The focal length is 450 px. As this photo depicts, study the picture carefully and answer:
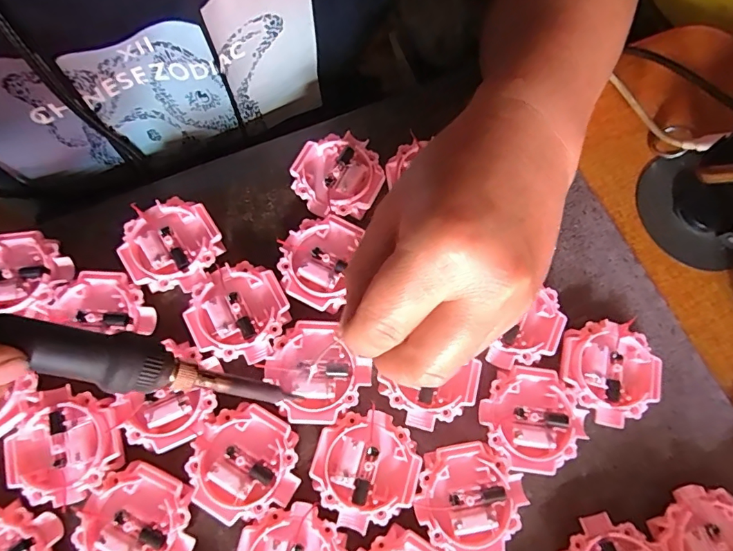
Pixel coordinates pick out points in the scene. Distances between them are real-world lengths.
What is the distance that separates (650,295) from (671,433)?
7.9 cm

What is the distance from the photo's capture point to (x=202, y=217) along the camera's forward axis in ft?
0.85

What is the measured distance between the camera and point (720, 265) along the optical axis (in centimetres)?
29.0

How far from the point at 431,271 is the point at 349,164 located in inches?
5.28

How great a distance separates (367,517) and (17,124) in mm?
277

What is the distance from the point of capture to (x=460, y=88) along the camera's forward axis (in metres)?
0.91

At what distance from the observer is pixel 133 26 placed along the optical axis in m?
0.23

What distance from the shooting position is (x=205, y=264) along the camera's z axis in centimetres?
25.3

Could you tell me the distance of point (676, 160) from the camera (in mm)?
302

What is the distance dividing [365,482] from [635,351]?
0.17 m

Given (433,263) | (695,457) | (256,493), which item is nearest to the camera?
(433,263)

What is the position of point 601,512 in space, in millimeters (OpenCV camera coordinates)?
(121, 122, 234)

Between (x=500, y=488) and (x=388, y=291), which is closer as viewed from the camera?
(x=388, y=291)

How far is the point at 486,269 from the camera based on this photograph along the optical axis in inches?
6.18

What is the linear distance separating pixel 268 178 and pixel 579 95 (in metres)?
0.18

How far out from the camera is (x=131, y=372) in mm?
165

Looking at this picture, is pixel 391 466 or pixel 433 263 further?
pixel 391 466

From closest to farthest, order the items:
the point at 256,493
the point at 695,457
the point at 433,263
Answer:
1. the point at 433,263
2. the point at 256,493
3. the point at 695,457

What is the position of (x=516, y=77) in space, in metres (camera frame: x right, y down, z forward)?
(0.067, -0.088, 0.202)

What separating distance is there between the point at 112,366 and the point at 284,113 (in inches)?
9.62

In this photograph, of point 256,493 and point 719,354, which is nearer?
point 256,493

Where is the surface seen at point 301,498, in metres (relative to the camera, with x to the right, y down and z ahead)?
(-0.032, 0.112, 0.227)

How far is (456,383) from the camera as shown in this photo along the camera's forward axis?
239 millimetres
